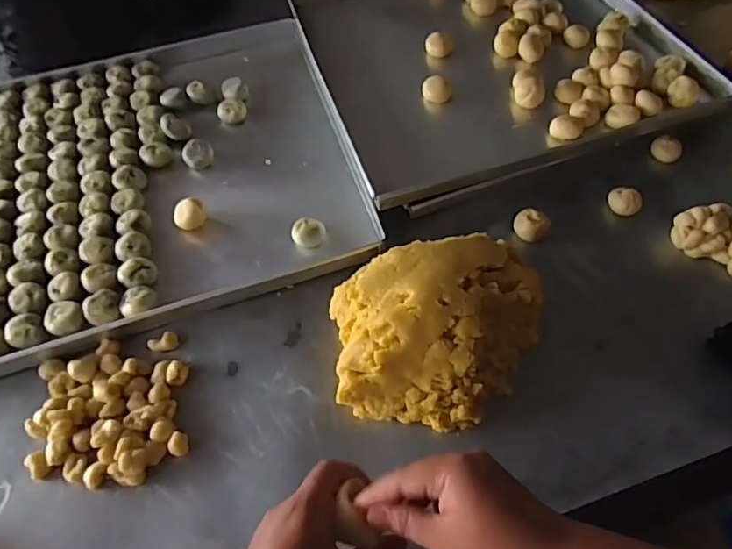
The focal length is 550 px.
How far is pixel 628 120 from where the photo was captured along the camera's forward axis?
2.240ft

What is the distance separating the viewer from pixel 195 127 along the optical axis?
82.7 centimetres

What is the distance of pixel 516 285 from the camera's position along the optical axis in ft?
1.771

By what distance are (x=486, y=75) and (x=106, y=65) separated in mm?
579

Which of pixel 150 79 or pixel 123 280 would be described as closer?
pixel 123 280

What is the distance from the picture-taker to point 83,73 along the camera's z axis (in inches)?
35.33

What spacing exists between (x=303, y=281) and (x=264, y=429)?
0.573ft

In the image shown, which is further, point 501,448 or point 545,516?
point 501,448

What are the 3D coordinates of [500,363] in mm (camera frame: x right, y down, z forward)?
(139, 92, 550)

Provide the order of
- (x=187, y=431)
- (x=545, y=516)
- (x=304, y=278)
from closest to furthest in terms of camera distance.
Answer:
(x=545, y=516), (x=187, y=431), (x=304, y=278)

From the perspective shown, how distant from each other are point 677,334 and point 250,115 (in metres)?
0.653

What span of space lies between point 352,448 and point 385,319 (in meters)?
0.139

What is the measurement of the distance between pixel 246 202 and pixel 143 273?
0.154m

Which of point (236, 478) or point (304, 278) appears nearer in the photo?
point (236, 478)

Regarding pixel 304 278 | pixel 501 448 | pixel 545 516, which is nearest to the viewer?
pixel 545 516

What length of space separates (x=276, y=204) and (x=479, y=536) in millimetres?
500

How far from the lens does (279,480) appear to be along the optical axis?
1.729 feet

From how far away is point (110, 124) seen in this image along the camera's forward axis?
818 millimetres

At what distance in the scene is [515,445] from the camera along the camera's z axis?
20.14 inches

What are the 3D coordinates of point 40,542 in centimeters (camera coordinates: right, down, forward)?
(-28.8, 24.1, 52.4)

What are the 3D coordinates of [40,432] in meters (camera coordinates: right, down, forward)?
(-0.314, 0.155, 0.574)

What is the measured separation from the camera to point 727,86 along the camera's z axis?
2.267 feet

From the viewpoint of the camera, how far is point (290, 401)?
22.55 inches
